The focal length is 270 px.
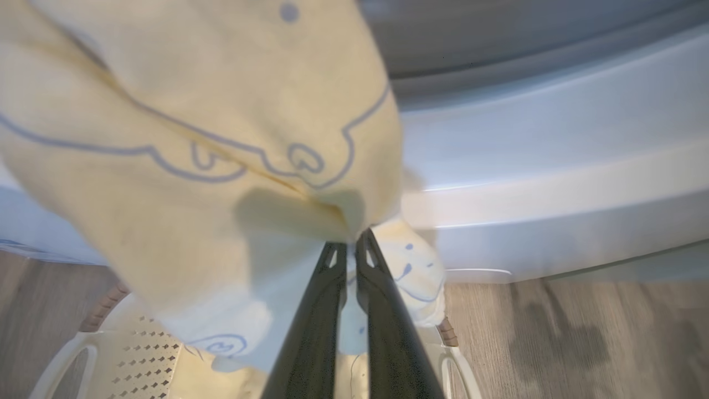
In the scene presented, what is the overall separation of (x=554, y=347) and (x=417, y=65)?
1.617 ft

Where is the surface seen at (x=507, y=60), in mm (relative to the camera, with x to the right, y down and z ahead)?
(40, -35, 69)

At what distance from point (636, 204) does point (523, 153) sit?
6.1 cm

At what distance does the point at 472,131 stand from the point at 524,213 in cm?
6.2

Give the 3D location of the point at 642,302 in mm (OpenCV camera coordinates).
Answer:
(503, 189, 442)

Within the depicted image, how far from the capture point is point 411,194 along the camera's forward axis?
140mm

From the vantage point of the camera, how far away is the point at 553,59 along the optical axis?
67mm

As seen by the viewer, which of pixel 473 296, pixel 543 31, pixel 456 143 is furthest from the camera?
pixel 473 296

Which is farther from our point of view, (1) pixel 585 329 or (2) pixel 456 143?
(1) pixel 585 329

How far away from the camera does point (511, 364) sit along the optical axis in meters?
0.366

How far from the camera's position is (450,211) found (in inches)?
5.48

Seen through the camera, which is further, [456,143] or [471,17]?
[456,143]

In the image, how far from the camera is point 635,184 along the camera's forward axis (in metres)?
0.107

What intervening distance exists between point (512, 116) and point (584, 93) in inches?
0.80

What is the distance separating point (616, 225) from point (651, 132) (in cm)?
7.0

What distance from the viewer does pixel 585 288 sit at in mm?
431

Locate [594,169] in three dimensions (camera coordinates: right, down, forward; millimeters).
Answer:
(100, -10, 109)

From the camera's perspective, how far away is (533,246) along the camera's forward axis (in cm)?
17.6

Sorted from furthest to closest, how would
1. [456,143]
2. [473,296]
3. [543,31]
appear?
1. [473,296]
2. [456,143]
3. [543,31]

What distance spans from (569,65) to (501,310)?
0.417 meters

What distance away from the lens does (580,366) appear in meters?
0.380

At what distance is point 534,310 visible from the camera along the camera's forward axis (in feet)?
1.319
